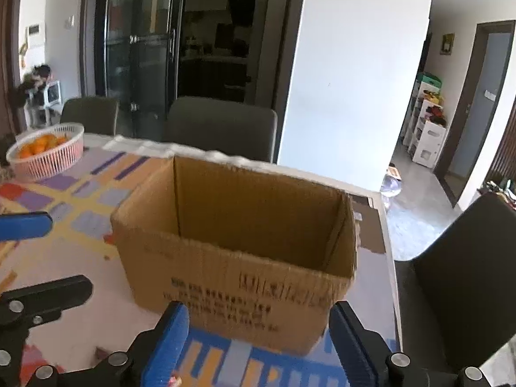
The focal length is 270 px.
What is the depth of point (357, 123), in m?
1.236
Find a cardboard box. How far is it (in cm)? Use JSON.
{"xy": [211, 235], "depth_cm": 40.8}
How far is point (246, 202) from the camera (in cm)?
35.7
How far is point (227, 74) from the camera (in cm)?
302.4
